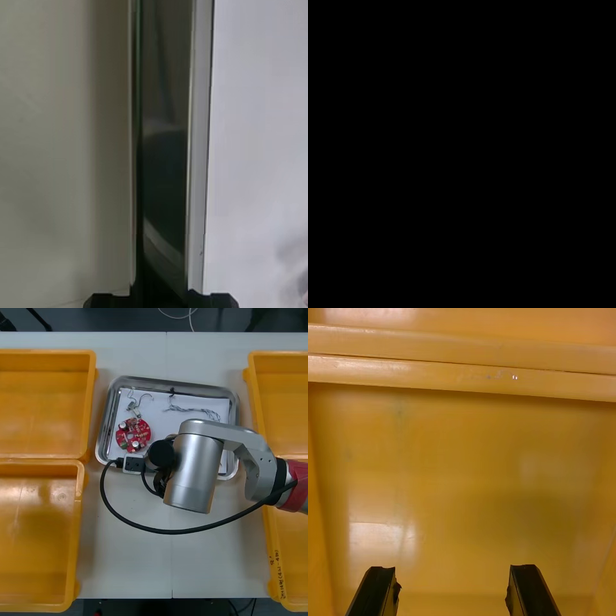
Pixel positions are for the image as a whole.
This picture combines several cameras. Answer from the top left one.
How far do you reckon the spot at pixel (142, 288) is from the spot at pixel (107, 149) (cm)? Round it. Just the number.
3
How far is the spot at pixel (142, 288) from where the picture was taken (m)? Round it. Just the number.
0.10
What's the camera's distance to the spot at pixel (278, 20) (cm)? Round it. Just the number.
11
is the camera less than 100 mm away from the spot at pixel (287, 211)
Nope
